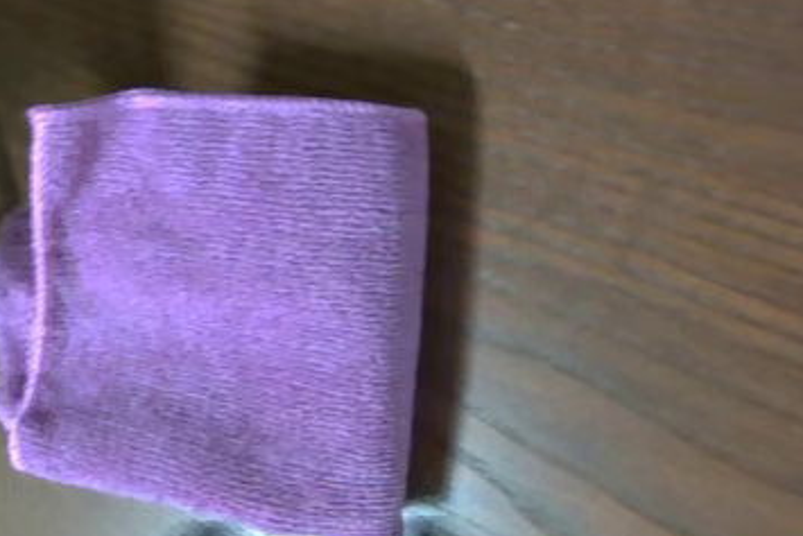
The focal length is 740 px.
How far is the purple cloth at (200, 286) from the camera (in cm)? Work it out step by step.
Real size ≈ 12.0 cm
Opposite edges: (183, 507), (216, 95)
Size in pixels = √((216 − 183)² + (507 − 95)²) = 413 px
Depth = focal length × real size ÷ size in pixels = 740 × 12.0 ÷ 413 = 21.5 cm
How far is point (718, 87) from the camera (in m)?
0.181
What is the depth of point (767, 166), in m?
0.178
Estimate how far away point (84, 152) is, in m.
0.216
